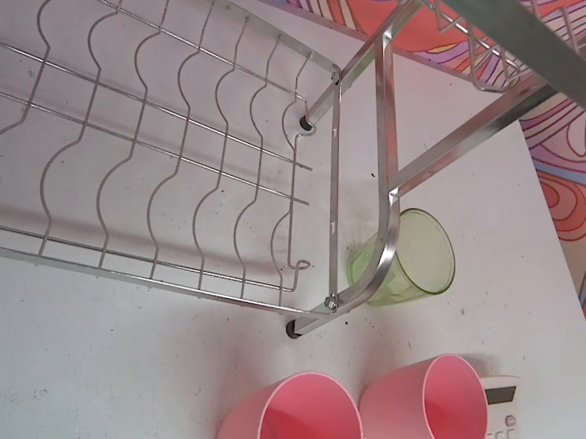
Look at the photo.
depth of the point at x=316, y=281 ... 45 centimeters
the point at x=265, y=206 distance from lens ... 46 centimeters
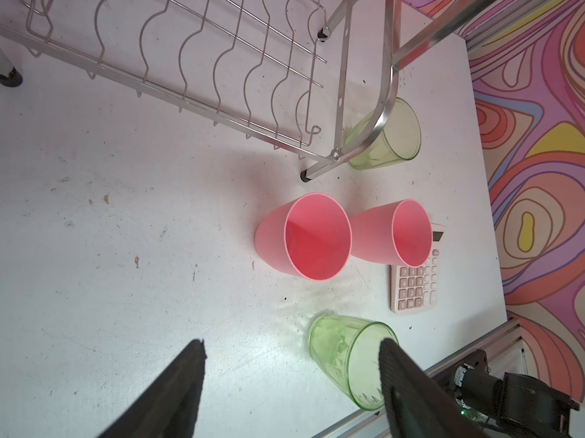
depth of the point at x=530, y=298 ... 62 centimeters
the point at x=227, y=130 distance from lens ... 30 centimeters
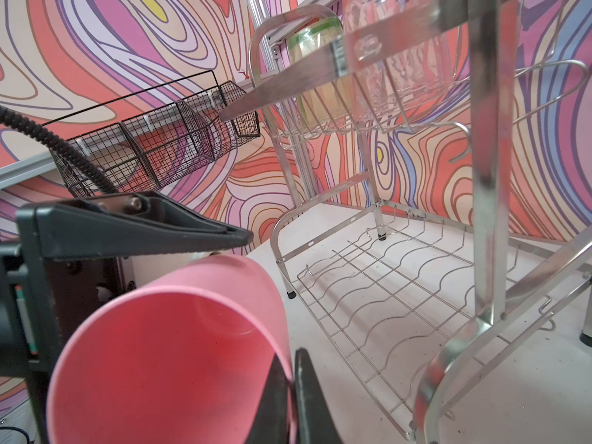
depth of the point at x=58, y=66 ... 44 centimeters
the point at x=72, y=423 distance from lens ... 8 centimeters
